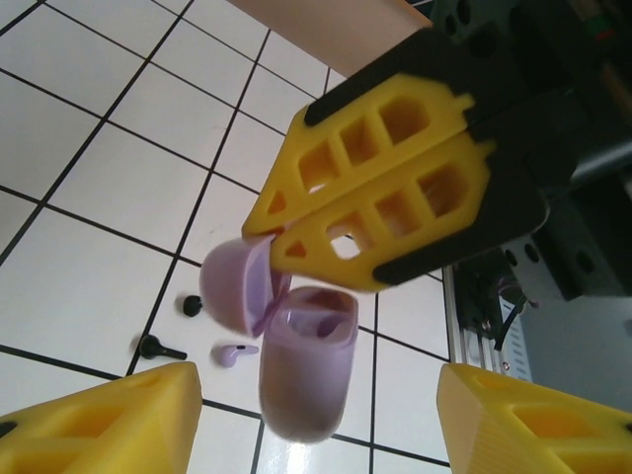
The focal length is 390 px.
Question: Estimate depth: the lilac earbud at [232, 355]. In centimeters, please. Digits only.
Answer: 29.4

Question: The spot at [447, 241] and the spot at [428, 19]: which is further from the camera?
Answer: spot at [428, 19]

Question: What is the depth value of the case at [306, 359]? In centimeters, please. Digits only.
Answer: 7.9

Question: From the viewpoint of this shot, is the spot at [302, 242] under 6 cm away?
Answer: No.

Question: I want to know how far the case at [306, 359] is from the lilac earbud at [232, 355]. In centimeters, please. Digits only.
Answer: 23.2

Question: Which is closest to the camera between the spot at [537, 278] and the spot at [368, 175]?
Answer: spot at [368, 175]

Question: How far off is the spot at [518, 388] from whoever took this picture? In centimeters, please. Digits only.
Answer: 7.8

Question: Depth estimate for the spot at [582, 119], please. In centimeters, please. Digits only.
Answer: 7.9

